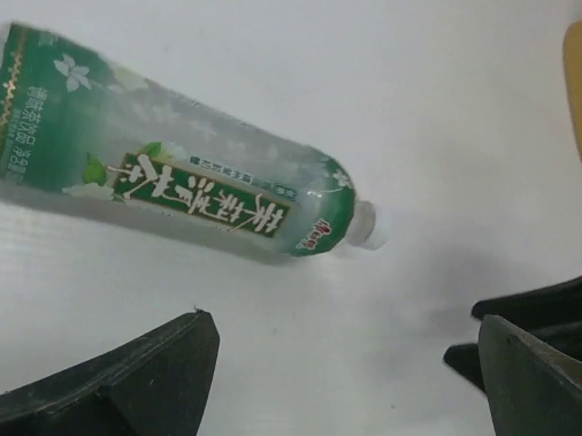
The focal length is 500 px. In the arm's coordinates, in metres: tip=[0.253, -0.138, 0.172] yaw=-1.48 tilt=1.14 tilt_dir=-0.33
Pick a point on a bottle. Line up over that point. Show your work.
Bottle: at (87, 132)
Going straight down, the gripper lands at: (156, 317)
Offset right in the image ≈ -0.050 m
Offset up in the image ≈ 0.077 m
Image right, in the arm's axes = (cos(yaw), sin(yaw)) = (cos(-1.48), sin(-1.48)) = (0.091, -0.996)
Image up, in the arm's axes = (-sin(yaw), cos(yaw)) = (0.996, 0.091)
Move = offset right × image right + offset up × image up = -0.050 × (0.091, -0.996) + 0.077 × (0.996, 0.091) = (0.072, 0.057) m
Target = tip + move = (0.253, -0.138) + (0.072, 0.057) = (0.325, -0.081) m
Length of the move = √(0.072² + 0.057²) = 0.092 m
Lined up before moving (within 0.02 m)? 0.092 ≥ 0.02, so no
